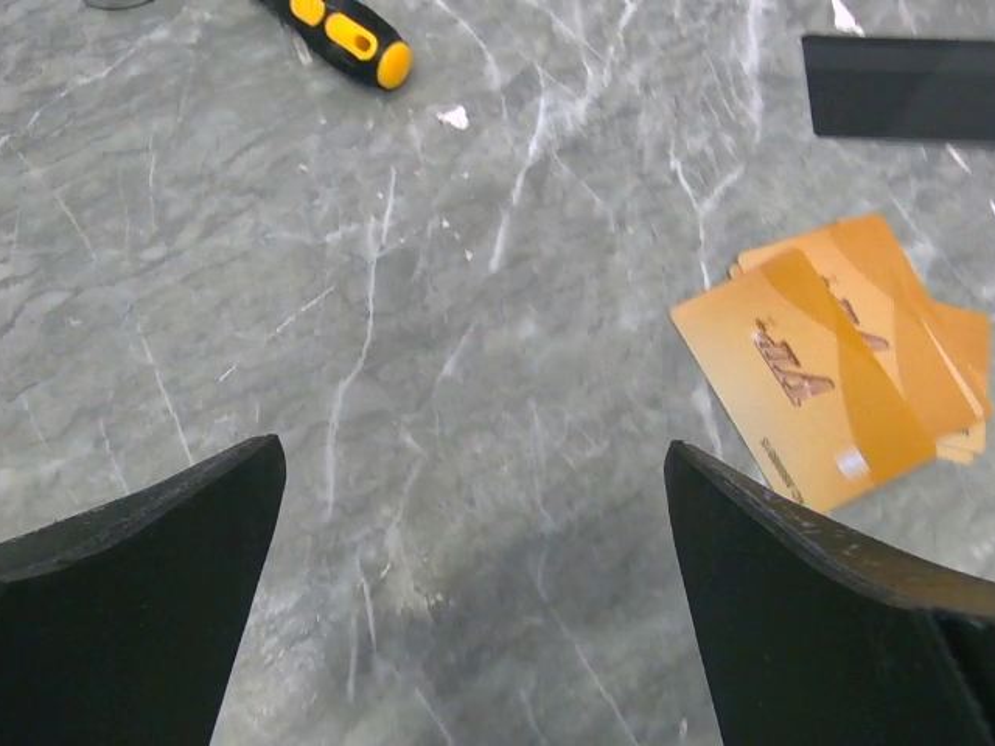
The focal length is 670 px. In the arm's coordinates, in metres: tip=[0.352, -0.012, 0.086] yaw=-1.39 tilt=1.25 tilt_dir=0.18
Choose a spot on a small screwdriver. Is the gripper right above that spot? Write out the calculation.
Small screwdriver: pixel (347, 34)
Where the gripper would land: (478, 512)
Error right in the picture ≈ -0.053 m
Error up in the picture ≈ 0.172 m
Picture right, in the arm's axes = (cos(yaw), sin(yaw)) = (cos(-1.39), sin(-1.39)) = (0.180, -0.984)
Picture up, in the arm's axes = (-sin(yaw), cos(yaw)) = (0.984, 0.180)
Move = error right · picture right + error up · picture up = -0.053 · (0.180, -0.984) + 0.172 · (0.984, 0.180) = (0.160, 0.083) m
Target = tip + move = (0.352, -0.012) + (0.160, 0.083) = (0.512, 0.071) m
Length of the move = √(0.160² + 0.083²) = 0.180 m
Lined up (within 0.02 m)? 0.180 ≥ 0.02, so no
